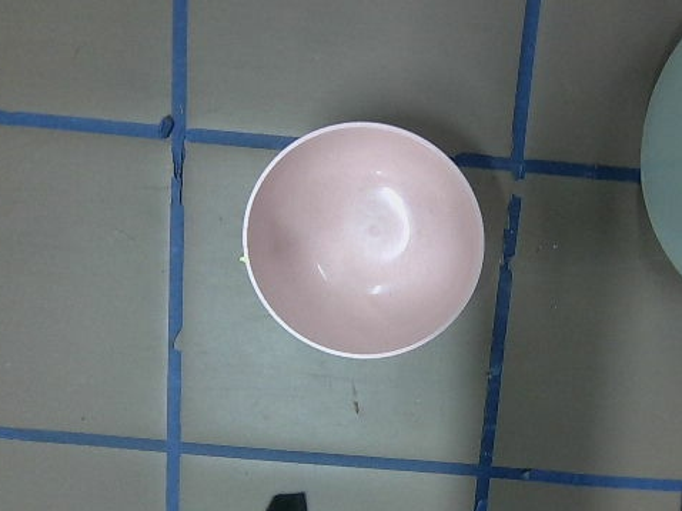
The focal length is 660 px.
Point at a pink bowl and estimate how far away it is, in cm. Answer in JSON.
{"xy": [364, 227], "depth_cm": 46.7}
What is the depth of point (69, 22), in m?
0.45
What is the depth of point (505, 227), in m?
0.48
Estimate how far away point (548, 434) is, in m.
0.51
